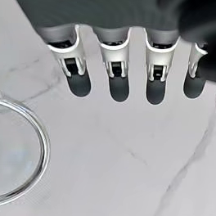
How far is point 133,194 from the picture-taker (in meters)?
0.74

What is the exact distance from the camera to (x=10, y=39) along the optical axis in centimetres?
65.5

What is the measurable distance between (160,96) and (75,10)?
10.1cm

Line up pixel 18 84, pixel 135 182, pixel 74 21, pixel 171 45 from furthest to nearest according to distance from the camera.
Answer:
1. pixel 135 182
2. pixel 18 84
3. pixel 171 45
4. pixel 74 21

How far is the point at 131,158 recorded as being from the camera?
2.427 ft

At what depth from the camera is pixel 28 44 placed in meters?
0.67

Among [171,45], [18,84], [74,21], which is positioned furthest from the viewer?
[18,84]

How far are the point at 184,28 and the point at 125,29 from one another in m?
0.05

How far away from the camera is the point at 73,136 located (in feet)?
2.24

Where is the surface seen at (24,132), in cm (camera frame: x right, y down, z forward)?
(-19.0, 6.2, 64.5)

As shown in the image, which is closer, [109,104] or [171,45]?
[171,45]

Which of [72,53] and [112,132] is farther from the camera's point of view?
[112,132]

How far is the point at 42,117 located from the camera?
2.175 feet

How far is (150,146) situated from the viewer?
77.2 centimetres

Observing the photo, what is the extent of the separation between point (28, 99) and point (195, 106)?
0.52m

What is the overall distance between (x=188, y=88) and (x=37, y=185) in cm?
55.6

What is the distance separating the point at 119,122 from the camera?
73.3 cm

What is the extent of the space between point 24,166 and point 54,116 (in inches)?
5.40

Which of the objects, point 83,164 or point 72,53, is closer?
point 72,53

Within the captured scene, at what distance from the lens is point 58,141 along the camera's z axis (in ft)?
2.19

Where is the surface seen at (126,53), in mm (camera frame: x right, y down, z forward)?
(10, -28, 142)

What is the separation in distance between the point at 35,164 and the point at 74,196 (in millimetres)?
126

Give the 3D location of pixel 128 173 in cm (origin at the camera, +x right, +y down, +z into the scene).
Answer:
(5.7, 19.0, 73.5)
